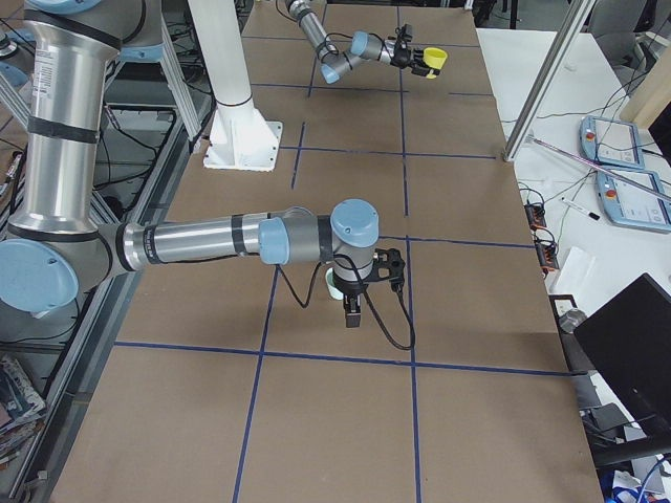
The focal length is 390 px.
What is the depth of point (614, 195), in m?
1.439
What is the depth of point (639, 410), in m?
0.876
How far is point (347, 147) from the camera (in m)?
1.489
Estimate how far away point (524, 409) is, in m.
0.943
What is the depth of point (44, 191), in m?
0.561
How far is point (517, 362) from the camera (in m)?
1.009
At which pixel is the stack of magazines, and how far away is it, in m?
(22, 403), 1.529 m
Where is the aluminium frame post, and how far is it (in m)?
(576, 18), 1.016 m
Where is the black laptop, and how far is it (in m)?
(629, 336), 0.823 m
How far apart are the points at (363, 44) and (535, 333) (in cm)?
107.4
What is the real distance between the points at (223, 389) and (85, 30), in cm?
79.3
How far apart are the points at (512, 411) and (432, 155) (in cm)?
91.0
